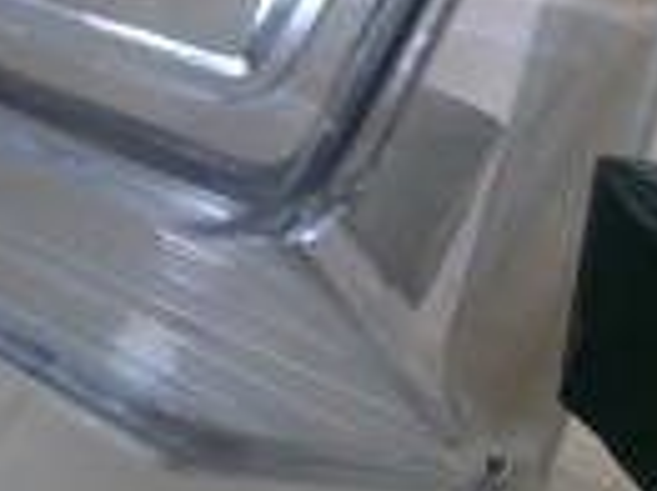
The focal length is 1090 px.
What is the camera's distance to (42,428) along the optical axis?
28.8cm

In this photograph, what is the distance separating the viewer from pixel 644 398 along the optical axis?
0.326ft

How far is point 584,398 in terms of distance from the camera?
0.350 ft

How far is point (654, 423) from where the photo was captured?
0.099m
